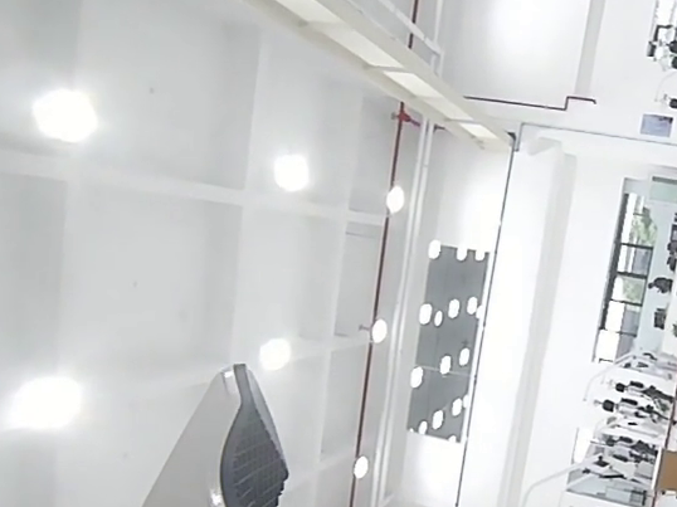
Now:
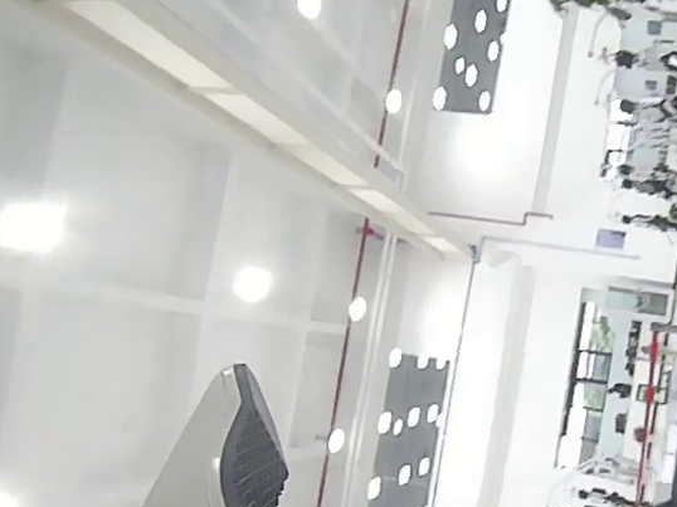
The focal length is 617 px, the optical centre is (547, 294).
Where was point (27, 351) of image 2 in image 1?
[79, 238]
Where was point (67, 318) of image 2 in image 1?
[115, 205]
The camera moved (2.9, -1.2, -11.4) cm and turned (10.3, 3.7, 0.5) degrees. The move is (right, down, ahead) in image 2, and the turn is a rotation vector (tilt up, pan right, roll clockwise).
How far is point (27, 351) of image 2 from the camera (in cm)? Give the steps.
In image 1: (79, 238)
Lens distortion: too large to triangulate
Estimated depth ≈ 408.5 cm
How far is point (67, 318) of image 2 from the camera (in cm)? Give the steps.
In image 1: (115, 205)
Lens distortion: too large to triangulate
Estimated depth ≈ 433.7 cm
